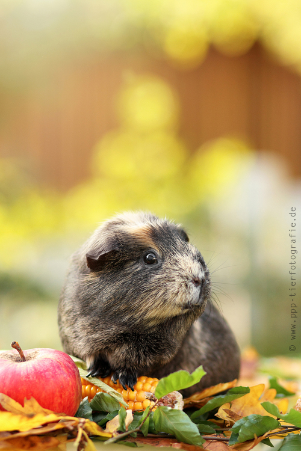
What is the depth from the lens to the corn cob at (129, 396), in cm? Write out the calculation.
Opposite edges: (82, 393), (153, 392)
Physical size across the view ≈ 5.0 cm
Apparent size = sqrt((153 - 82)^2 + (393 - 392)^2) = 71 px
Focal length ≈ 1070 px
Distance from the camera = focal length * physical size / apparent size = 1070 * 5.0 / 71 = 75.4 cm
